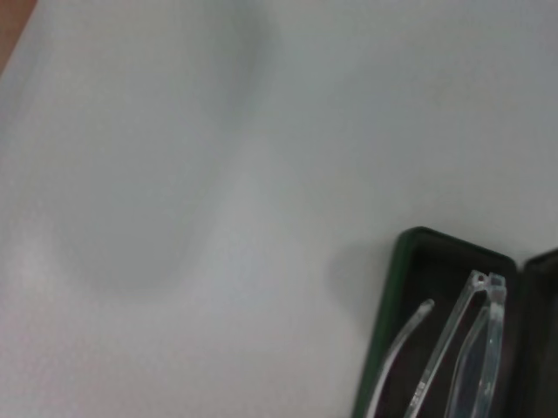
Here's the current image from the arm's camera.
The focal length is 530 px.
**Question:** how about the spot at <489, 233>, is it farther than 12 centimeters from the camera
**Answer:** Yes.

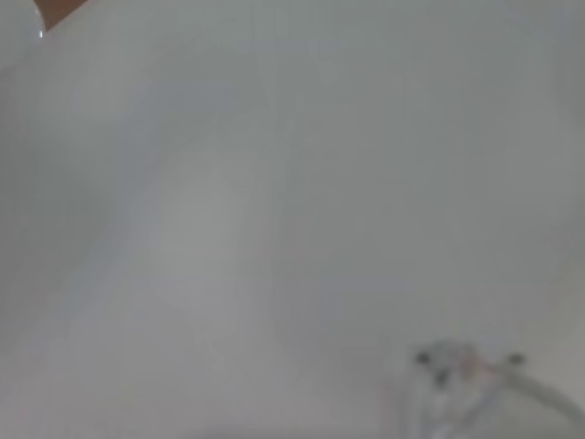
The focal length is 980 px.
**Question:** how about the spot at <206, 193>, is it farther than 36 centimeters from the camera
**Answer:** No.

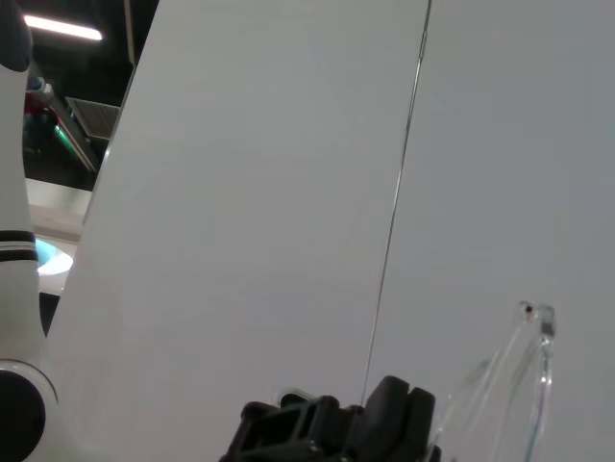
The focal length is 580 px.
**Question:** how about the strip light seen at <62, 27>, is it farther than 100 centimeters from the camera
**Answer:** Yes.

